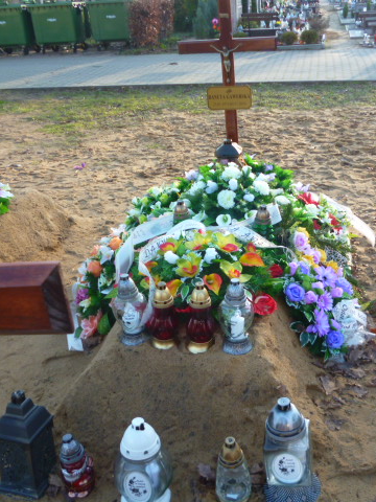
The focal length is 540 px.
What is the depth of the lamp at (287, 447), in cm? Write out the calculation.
Edge pixels: (283, 396), (287, 486)
Actual size ~ 24.5 cm
Apparent size = sqrt((287 - 283)**2 + (486 - 396)**2) = 90 px
Depth = focal length * actual size / apparent size = 540 * 24.5 / 90 = 147.0 cm
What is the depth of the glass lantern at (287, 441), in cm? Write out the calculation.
Edge pixels: (285, 397), (288, 486)
Actual size ~ 24.2 cm
Apparent size = sqrt((288 - 285)**2 + (486 - 397)**2) = 89 px
Depth = focal length * actual size / apparent size = 540 * 24.2 / 89 = 146.8 cm
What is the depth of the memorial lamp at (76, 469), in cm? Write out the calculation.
Edge pixels: (71, 433), (80, 498)
Actual size ~ 18.0 cm
Apparent size = sqrt((80 - 71)**2 + (498 - 433)**2) = 66 px
Depth = focal length * actual size / apparent size = 540 * 18.0 / 66 = 147.3 cm
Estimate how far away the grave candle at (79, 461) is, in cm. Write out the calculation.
Edge pixels: (70, 433), (79, 498)
Actual size ~ 18.1 cm
Apparent size = sqrt((79 - 70)**2 + (498 - 433)**2) = 66 px
Depth = focal length * actual size / apparent size = 540 * 18.1 / 66 = 148.1 cm
